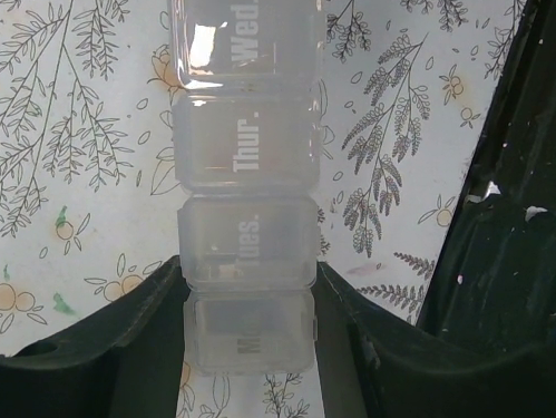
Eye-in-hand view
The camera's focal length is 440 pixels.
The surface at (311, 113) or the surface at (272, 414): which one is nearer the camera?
surface at (311, 113)

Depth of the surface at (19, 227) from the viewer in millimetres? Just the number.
196

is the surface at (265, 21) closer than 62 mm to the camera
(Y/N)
N.

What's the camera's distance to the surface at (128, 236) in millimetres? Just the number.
202

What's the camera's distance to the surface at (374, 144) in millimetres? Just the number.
214

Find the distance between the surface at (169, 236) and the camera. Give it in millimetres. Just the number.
205

